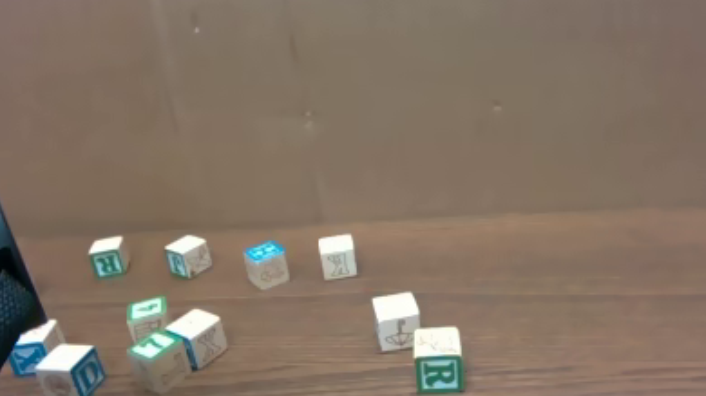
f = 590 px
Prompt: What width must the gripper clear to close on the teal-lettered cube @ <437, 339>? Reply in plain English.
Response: Best guess: 3.0 centimeters.

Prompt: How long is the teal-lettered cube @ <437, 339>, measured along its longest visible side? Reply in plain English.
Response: I make the teal-lettered cube @ <437, 339> about 4.2 centimeters.

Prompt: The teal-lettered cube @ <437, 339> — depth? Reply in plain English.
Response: Approximately 38.6 centimeters.

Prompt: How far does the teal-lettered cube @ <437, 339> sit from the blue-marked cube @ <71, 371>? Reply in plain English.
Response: Around 25.6 centimeters, point to point.

